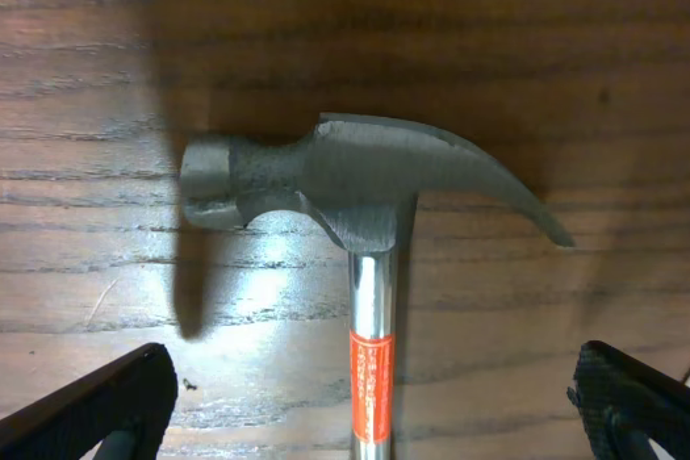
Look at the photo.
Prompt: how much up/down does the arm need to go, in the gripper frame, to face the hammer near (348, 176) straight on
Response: up 1.9 in

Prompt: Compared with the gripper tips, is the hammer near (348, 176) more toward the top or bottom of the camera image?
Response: top

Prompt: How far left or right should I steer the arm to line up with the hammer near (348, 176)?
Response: left 0.1 in

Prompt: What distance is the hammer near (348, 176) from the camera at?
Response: about 2.8 in

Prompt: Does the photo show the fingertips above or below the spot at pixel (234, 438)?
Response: above

